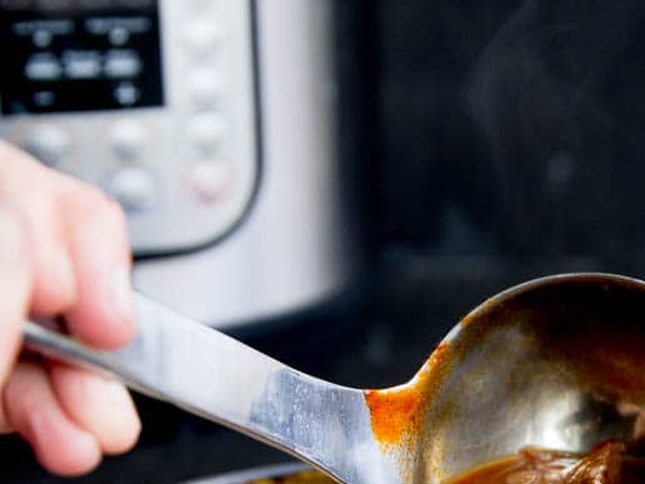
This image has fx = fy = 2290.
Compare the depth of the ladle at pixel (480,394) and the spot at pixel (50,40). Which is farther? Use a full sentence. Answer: Of the two, the ladle at pixel (480,394) and the spot at pixel (50,40), the farther is the spot at pixel (50,40).
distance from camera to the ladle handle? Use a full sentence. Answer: The distance between the camera and the ladle handle comes out to 53.2 centimetres.
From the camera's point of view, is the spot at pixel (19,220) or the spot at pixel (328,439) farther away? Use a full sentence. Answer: Looking at the spot at pixel (328,439) and the spot at pixel (19,220), the one further back is the spot at pixel (328,439).
